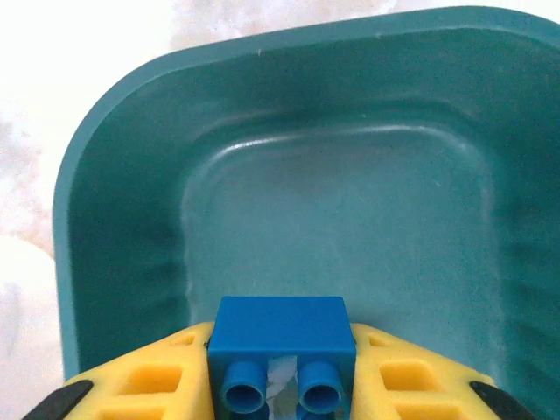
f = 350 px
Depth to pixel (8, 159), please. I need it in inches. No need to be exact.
7 in

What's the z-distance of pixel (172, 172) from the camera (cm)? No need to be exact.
15 cm

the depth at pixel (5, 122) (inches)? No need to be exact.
7 in

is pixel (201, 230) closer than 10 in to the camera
yes

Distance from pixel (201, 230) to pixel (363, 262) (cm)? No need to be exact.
8 cm

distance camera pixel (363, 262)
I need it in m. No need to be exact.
0.15 m

